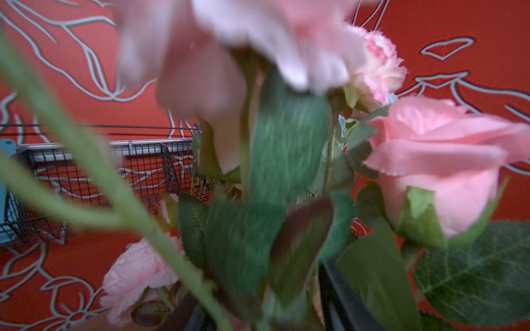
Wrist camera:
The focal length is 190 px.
### Hey, is the pink peony at (378,79) within 49 millimeters of your fingertips right now?
No

### With respect to the gripper, is the pink bloom at (442,149) located on the left or on the right?
The side of the gripper that the pink bloom at (442,149) is on is the right.

